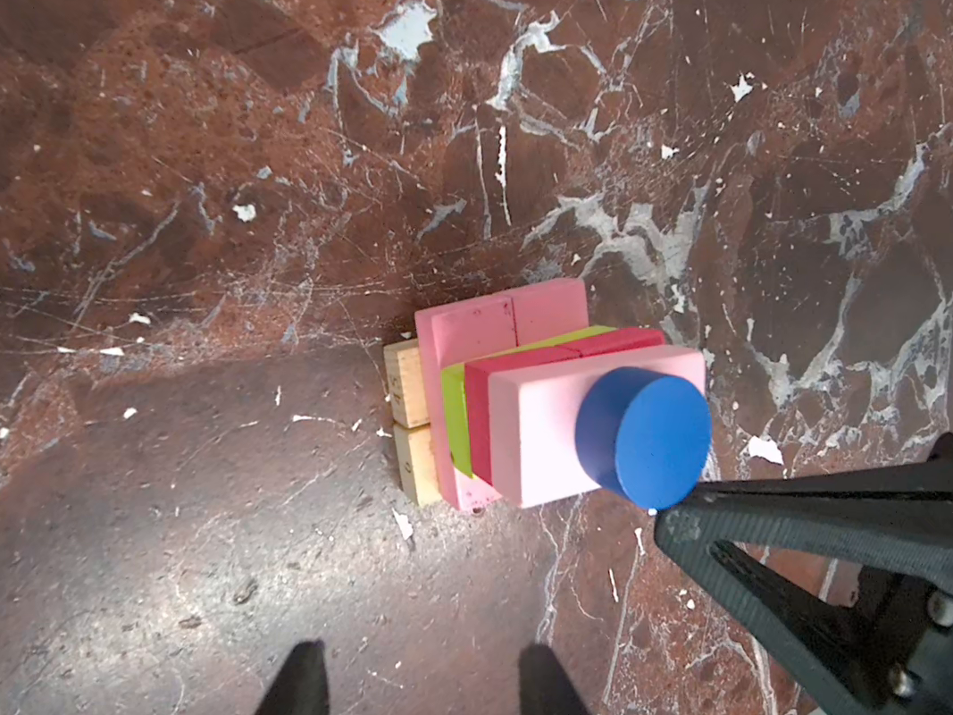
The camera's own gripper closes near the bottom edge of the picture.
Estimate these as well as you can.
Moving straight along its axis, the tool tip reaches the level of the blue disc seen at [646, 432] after 54 mm.
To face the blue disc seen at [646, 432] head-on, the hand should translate 51 mm to the right and 7 mm up.
